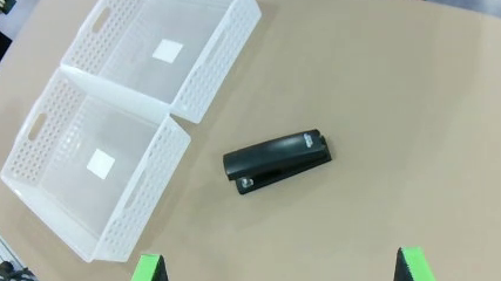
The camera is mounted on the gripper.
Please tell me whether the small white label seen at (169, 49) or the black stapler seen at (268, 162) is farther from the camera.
The small white label
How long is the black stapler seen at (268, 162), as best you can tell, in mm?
113 millimetres
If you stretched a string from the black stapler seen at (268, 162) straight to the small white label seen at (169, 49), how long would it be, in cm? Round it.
30 centimetres
